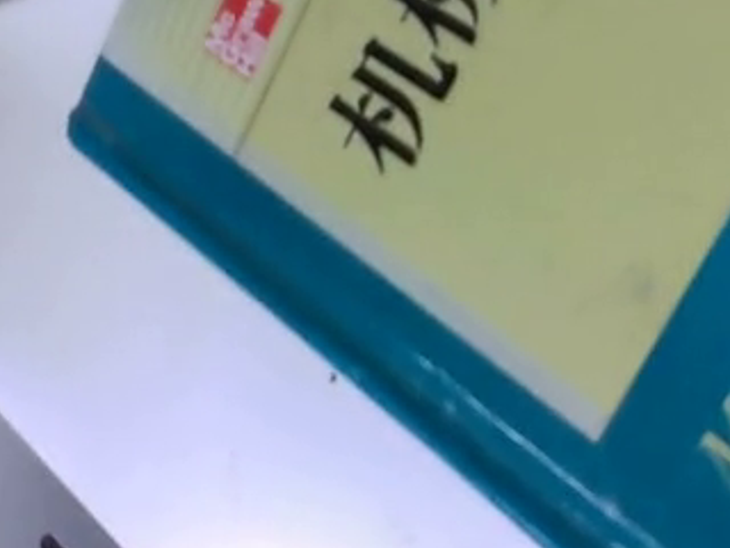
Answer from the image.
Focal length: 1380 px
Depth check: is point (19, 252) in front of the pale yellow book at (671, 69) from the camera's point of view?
no
